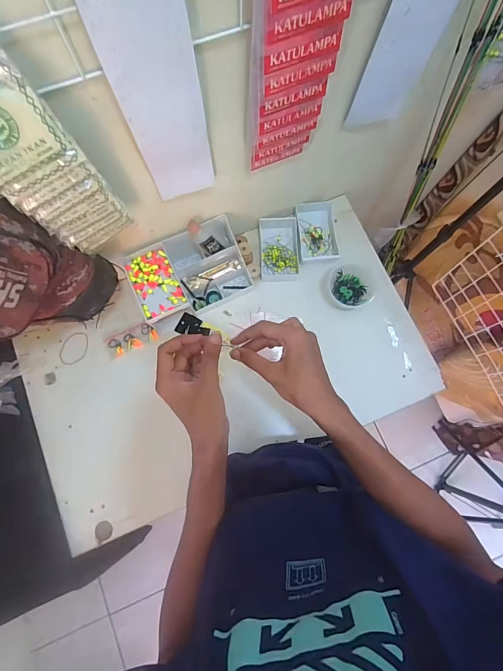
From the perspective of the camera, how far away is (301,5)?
34.2 cm

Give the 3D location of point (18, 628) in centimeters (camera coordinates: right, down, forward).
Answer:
(-73.6, 92.3, 107.1)

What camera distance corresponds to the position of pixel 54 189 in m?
0.390

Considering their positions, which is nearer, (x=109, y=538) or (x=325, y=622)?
(x=325, y=622)

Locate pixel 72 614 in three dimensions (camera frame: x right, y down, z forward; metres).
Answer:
(-0.616, 0.958, 1.167)

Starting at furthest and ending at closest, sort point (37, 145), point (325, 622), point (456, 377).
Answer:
point (456, 377) → point (37, 145) → point (325, 622)

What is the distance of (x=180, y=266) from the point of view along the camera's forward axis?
0.755 metres

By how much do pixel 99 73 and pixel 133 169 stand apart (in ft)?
0.465

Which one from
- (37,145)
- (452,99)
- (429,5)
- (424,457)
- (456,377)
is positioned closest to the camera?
(37,145)

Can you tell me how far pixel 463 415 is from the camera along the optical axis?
4.080ft

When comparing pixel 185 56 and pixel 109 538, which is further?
pixel 109 538

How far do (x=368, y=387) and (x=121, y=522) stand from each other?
22.52 inches

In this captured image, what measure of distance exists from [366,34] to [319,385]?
0.465m

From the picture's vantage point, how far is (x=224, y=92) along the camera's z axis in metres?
0.437

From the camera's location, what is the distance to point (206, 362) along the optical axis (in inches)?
15.41

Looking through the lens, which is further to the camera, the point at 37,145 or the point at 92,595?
the point at 92,595

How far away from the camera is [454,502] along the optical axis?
130.5 cm

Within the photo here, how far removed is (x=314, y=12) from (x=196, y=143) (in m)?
0.192

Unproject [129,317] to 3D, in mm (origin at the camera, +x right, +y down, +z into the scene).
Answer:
(-271, -41, 751)

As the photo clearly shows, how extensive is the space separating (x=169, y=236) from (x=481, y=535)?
1537mm

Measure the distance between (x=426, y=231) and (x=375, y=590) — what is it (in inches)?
40.26

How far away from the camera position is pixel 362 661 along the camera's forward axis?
0.204 meters

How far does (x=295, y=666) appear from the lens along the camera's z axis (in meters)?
0.214
